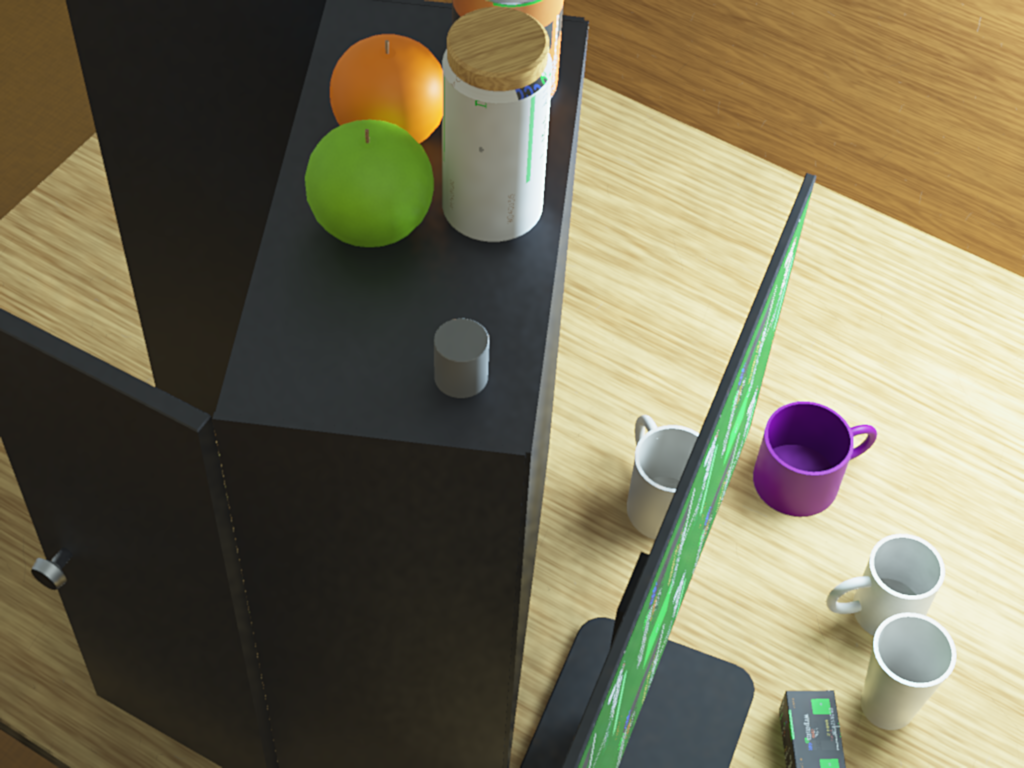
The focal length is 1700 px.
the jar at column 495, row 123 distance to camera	1.01m.
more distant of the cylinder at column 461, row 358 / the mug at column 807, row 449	The mug.
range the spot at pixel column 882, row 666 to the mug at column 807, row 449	0.31m.
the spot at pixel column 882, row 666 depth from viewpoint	1.44m.
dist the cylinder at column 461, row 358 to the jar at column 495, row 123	0.14m.
